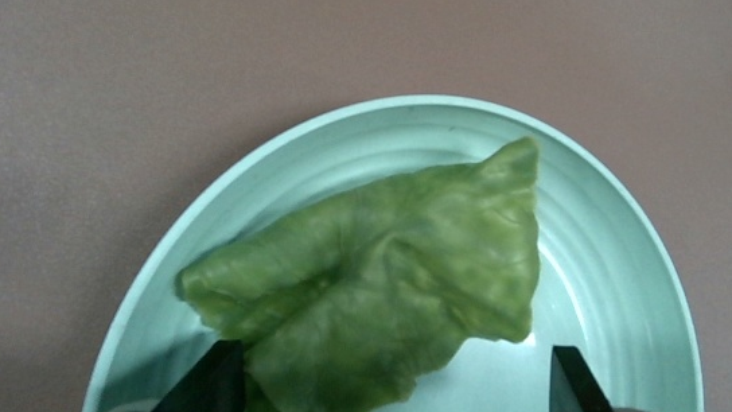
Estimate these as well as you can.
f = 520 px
### fingertips to the pale mint plate at x=629, y=287, full move in tool frame pls
1. right by 9 cm, up by 1 cm and forward by 4 cm
2. left by 9 cm, up by 1 cm and forward by 4 cm
1

### Which gripper-frame move puts the fingers right at the green lettuce at x=388, y=287?
1. left by 0 cm, up by 3 cm and back by 1 cm
2. left by 0 cm, down by 3 cm and back by 1 cm
1

